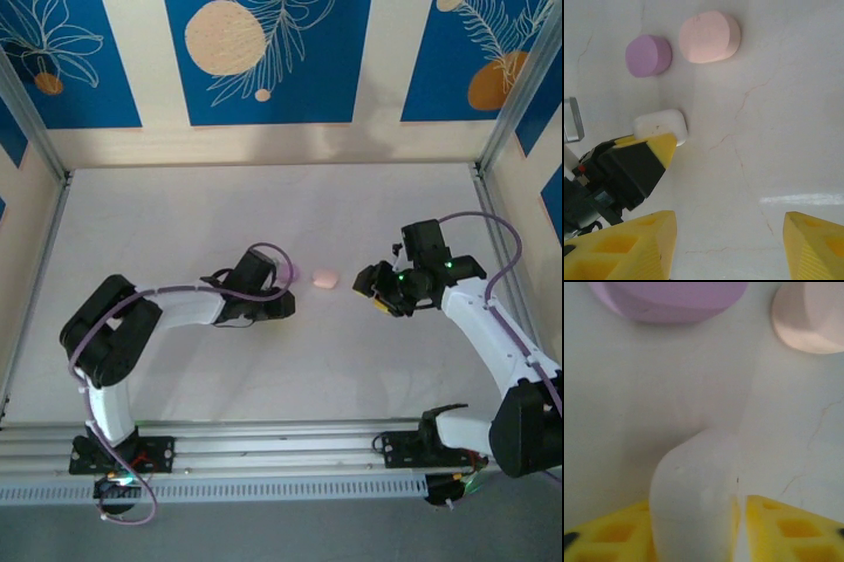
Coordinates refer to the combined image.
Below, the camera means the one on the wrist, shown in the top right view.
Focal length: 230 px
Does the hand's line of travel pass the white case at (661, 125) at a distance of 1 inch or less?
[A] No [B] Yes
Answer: A
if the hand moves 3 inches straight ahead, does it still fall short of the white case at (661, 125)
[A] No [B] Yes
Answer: B
